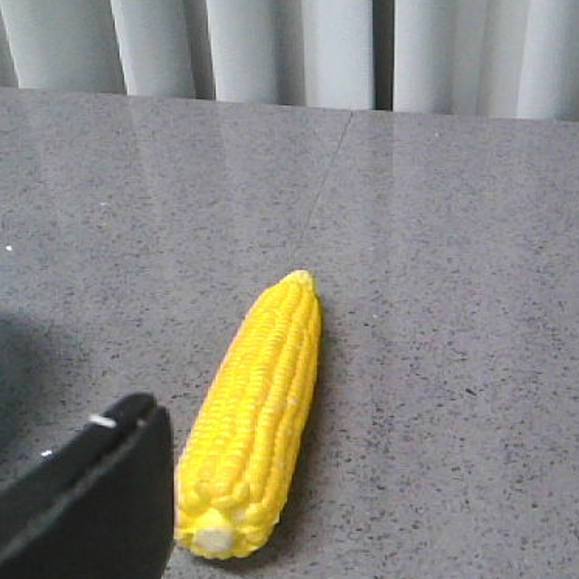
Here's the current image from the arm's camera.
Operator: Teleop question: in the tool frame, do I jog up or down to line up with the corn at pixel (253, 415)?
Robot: Down.
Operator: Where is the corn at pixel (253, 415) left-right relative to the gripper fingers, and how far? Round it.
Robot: Left by 6cm.
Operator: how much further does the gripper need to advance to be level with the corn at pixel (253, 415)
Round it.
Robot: 18cm.
